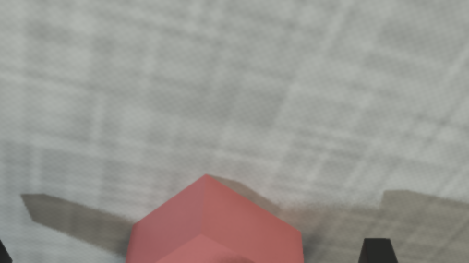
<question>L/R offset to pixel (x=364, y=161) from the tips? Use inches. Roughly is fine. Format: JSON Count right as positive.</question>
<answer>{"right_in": 2}</answer>
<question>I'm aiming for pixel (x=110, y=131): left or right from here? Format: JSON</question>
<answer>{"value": "left"}</answer>
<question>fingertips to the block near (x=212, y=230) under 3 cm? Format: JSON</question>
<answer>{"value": true}</answer>
